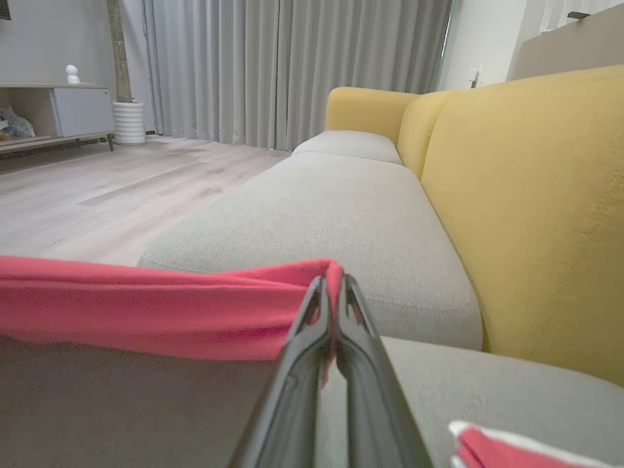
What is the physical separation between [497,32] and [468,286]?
1704 millimetres

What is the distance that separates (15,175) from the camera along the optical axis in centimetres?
195.4

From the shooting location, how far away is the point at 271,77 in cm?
335.4

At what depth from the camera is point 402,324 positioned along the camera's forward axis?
1.408ft

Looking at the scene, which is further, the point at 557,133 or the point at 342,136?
the point at 342,136

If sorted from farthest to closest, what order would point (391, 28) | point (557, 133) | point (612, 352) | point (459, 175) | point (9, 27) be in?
point (391, 28) → point (9, 27) → point (459, 175) → point (557, 133) → point (612, 352)

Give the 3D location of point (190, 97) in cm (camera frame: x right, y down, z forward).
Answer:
(-127.6, -143.5, 355.7)

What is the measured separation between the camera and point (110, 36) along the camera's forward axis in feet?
9.831

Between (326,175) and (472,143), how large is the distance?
394mm

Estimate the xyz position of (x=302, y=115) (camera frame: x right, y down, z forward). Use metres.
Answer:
(-0.093, -1.226, 3.430)

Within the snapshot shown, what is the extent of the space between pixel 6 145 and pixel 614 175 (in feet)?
8.894

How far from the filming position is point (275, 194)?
749mm

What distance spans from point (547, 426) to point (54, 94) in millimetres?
2895

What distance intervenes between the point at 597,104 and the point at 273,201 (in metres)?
0.538

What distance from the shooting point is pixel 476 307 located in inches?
18.02

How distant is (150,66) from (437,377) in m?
4.159

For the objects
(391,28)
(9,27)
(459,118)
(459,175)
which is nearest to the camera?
(459,175)

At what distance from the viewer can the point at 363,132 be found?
236.2 centimetres

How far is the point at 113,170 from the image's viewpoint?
2.217 meters

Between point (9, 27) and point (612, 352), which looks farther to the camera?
point (9, 27)

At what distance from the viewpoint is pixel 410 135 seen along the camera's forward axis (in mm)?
1787

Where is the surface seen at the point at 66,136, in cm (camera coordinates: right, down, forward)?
(-168.5, -67.1, 230.2)

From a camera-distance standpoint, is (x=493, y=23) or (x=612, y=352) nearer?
(x=612, y=352)
